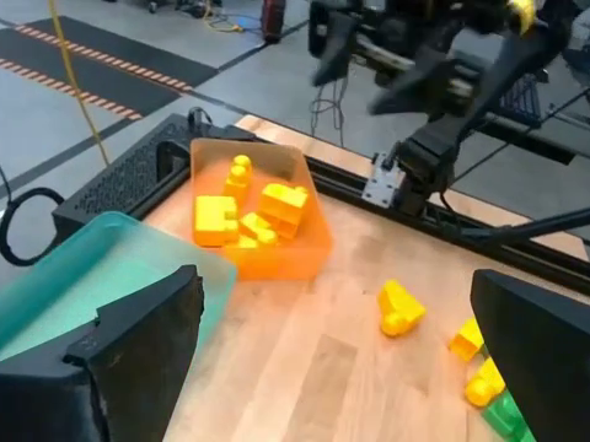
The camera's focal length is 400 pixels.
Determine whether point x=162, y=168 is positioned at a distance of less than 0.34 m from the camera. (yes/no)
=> no
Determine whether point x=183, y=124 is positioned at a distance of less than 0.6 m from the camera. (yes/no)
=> no
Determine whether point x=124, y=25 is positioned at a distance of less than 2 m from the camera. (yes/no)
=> no
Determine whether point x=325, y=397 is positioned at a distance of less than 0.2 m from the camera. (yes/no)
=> no
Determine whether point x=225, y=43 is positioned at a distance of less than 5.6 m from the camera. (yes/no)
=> yes
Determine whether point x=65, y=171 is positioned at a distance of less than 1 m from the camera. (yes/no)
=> no
